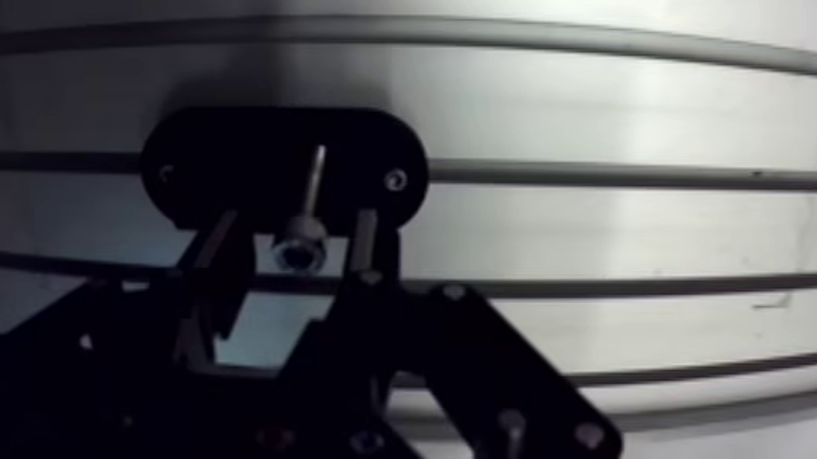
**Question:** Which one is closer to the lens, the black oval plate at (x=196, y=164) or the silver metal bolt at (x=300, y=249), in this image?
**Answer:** The silver metal bolt

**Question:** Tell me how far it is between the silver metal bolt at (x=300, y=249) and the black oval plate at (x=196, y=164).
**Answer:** 2.4 inches

